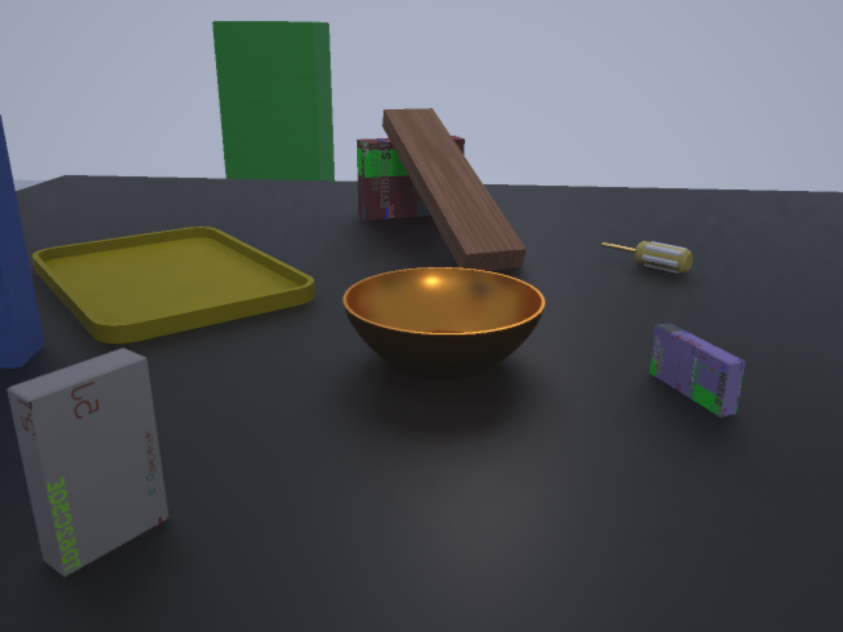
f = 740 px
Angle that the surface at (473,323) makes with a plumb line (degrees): 44
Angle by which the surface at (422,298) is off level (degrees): 56
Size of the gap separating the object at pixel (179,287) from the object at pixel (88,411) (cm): 19
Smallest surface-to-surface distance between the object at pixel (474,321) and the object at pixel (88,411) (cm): 15
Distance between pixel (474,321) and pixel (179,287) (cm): 24
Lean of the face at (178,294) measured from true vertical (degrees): 90
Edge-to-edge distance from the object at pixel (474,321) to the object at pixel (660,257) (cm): 20
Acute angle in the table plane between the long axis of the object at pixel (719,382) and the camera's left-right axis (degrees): 68
